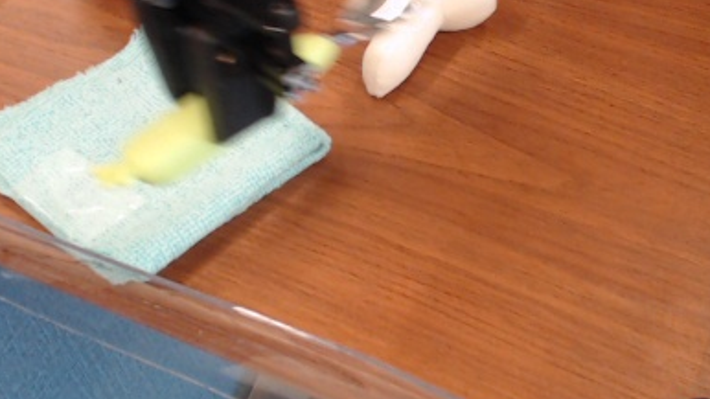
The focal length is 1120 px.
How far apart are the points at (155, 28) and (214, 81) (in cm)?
3.5
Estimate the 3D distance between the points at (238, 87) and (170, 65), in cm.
3.1
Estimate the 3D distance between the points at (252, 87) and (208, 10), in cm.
3.2
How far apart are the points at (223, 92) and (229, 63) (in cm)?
1.2
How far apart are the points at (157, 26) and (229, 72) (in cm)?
3.9
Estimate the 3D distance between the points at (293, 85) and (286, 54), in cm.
1.1
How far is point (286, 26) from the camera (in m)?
0.33
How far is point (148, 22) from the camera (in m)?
0.38
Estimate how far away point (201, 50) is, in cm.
35.4
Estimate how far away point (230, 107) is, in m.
0.37
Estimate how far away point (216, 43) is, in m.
0.35
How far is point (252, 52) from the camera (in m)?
0.35
